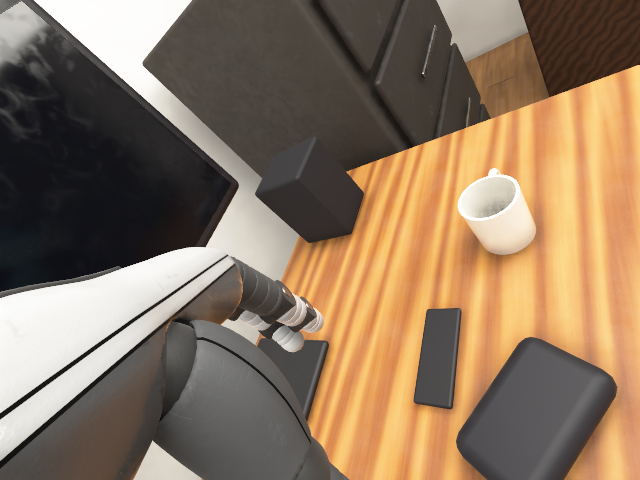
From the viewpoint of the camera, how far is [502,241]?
0.459 m

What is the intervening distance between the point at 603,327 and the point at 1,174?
0.647 m

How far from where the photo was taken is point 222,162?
44.71 inches

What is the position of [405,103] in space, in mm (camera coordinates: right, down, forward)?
(207, -330, 849)

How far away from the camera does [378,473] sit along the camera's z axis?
42.2 centimetres

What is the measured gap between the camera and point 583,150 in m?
0.502

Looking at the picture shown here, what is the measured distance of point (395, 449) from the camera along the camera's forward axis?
0.426m

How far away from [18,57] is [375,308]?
1.844 ft

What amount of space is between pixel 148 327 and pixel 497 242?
475 mm

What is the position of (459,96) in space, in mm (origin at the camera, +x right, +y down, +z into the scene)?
(466, -479, 1172)

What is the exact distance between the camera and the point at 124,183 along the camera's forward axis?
45.4 cm

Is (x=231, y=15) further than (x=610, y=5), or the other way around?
(x=610, y=5)

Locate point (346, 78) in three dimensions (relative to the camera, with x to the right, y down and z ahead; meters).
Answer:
(0.056, -0.340, 0.739)

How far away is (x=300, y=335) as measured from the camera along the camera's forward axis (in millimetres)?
208

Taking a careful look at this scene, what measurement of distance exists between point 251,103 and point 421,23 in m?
0.566

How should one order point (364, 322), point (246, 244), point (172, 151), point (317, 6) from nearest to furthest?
point (172, 151), point (364, 322), point (317, 6), point (246, 244)

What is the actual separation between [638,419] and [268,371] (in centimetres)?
39.1

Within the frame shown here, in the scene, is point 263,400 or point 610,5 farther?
point 610,5

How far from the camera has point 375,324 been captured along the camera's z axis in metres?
0.555

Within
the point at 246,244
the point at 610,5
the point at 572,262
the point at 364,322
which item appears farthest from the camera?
the point at 610,5

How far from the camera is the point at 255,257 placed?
3.848ft

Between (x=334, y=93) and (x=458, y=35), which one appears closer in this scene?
(x=334, y=93)

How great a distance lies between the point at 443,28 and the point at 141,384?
138.7 cm
